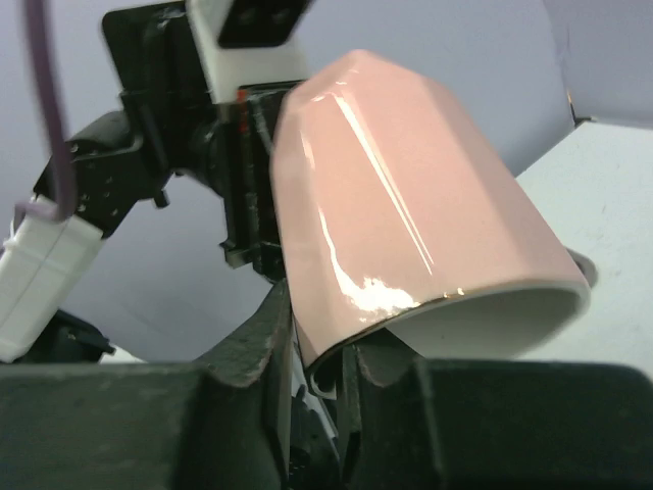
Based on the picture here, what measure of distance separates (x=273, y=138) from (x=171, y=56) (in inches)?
3.79

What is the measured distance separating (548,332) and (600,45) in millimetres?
768

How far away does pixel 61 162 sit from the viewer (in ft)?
0.820

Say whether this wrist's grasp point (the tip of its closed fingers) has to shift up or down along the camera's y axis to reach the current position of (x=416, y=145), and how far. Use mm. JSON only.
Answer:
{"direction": "up", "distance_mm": 46}

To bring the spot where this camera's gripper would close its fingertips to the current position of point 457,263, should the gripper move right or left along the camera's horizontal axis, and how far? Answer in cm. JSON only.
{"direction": "right", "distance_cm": 3.4}

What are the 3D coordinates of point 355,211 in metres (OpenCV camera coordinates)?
(0.008, -0.008, 0.107)

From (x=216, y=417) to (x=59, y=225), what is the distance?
0.296m

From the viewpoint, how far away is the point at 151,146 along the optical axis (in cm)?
25.6

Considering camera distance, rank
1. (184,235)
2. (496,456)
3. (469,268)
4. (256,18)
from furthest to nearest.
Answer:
(184,235)
(256,18)
(469,268)
(496,456)

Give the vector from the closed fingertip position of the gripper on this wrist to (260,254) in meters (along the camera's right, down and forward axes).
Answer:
(-0.031, -0.013, 0.068)

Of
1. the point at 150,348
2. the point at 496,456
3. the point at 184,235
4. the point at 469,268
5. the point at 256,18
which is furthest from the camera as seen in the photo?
the point at 150,348

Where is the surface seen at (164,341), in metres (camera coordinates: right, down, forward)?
(-0.288, 0.177, 0.723)

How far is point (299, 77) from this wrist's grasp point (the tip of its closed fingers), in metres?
0.124

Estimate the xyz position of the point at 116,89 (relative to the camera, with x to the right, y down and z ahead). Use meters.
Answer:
(-0.289, -0.215, 0.555)

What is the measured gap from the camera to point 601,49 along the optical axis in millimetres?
683

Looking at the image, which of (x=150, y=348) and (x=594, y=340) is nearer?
(x=594, y=340)

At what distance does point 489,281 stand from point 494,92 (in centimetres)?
77.9

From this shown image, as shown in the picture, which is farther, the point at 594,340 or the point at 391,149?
the point at 594,340

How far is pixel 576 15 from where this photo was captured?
0.678 meters

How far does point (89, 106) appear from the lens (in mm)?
551

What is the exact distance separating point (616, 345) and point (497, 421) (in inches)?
21.80

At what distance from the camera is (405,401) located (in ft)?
0.139

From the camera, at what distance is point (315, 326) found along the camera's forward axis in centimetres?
10.6

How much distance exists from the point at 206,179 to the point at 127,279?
49.3 cm

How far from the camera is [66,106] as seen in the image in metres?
0.542

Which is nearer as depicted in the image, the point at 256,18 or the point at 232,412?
the point at 232,412

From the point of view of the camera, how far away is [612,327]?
481mm
